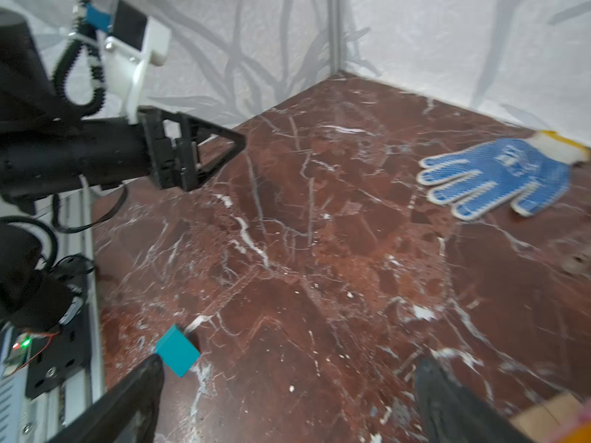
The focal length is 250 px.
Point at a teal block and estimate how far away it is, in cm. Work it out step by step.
Pixel: (177, 353)
Endpoints: (161, 337), (191, 366)
Apparent span = sqrt((191 - 161)^2 + (366 - 337)^2) = 42 px
Actual span: about 4.6 cm
Distance = focal length * actual span / apparent span = 250 * 4.6 / 42 = 27.4 cm
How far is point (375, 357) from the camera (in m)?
0.255
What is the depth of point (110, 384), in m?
0.290
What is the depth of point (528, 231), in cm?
30.6
